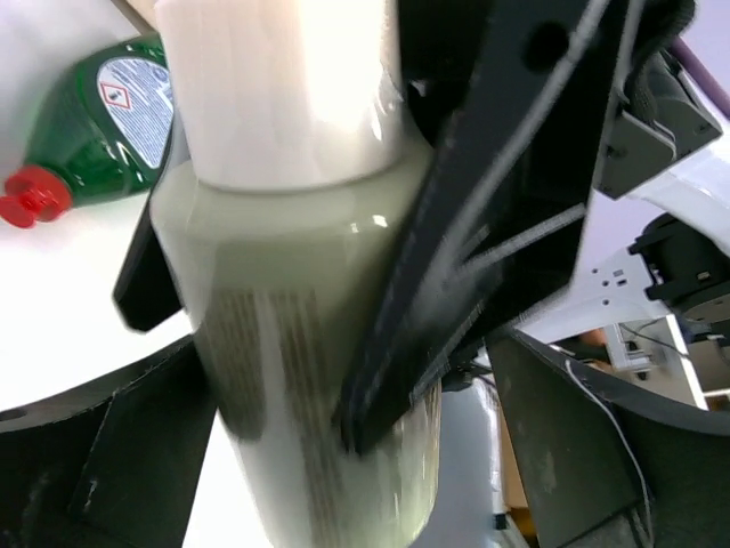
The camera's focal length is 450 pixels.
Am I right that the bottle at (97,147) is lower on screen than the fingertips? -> no
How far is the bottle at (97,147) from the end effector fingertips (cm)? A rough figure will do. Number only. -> 22
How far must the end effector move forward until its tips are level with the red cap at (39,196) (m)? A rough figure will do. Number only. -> 0.10
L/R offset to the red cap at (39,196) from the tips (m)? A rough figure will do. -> left: 0.18
